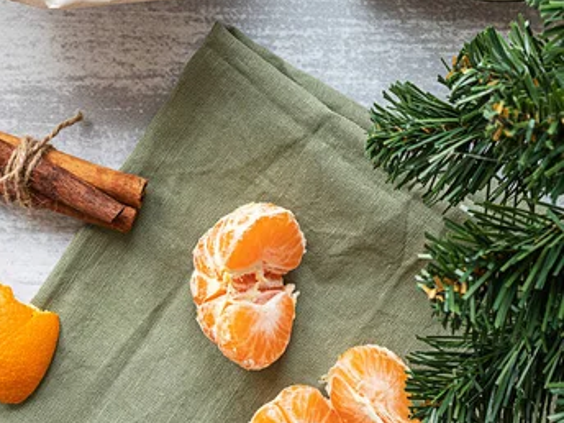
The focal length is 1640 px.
<question>How far from the camera would you say the twine string is? Measure in inches. Number only.</question>
<answer>28.7</answer>
<question>How far back from the lens is the bundle of cinnamon sticks? Measure in inches. Number only.</question>
<answer>28.6</answer>
<question>What's the length of the vector from the cinnamon stick at pixel (48, 179) to the tangerine half at pixel (248, 282)? Measure in inches. Number only.</question>
<answer>3.9</answer>
<question>What distance separates the green linen napkin from the camera? Measure in inches. Number only.</question>
<answer>28.8</answer>
<question>What's the camera's distance to the cinnamon stick at pixel (48, 179)? Measure in inches. Number only.</question>
<answer>28.6</answer>
<question>Check whether the distance from the camera to the tangerine half at pixel (248, 282) is below 20 inches. Answer yes or no.</question>
<answer>No.</answer>
<question>How much farther from the viewer is the spot at (423, 205) than the spot at (453, 291)? Measure in inches. Number only.</question>
<answer>6.3</answer>
